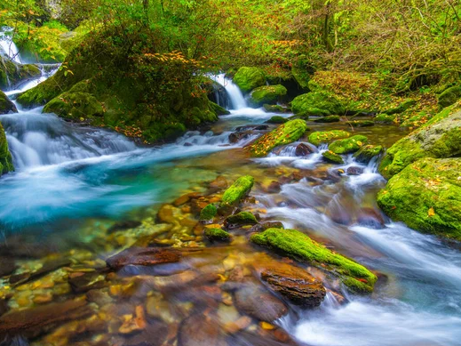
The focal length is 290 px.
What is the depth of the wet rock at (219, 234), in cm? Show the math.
Edges: (204, 233), (231, 235)
Actual size ≈ 35.3 cm
Apparent size = √((231 − 204)² + (235 − 233)²) = 27 px
Distance = focal length × actual size ÷ apparent size = 290 × 35.3 ÷ 27 = 379.1 cm
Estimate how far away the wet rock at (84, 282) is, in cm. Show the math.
Edges: (68, 283), (105, 276)
Actual size ≈ 38.8 cm
Apparent size = √((105 − 68)² + (283 − 276)²) = 38 px
Distance = focal length × actual size ÷ apparent size = 290 × 38.8 ÷ 38 = 296.1 cm
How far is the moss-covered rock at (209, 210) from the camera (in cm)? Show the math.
Edges: (200, 212), (217, 212)
Actual size ≈ 26.3 cm
Apparent size = 217 − 200 = 17 px
Distance = focal length × actual size ÷ apparent size = 290 × 26.3 ÷ 17 = 448.6 cm
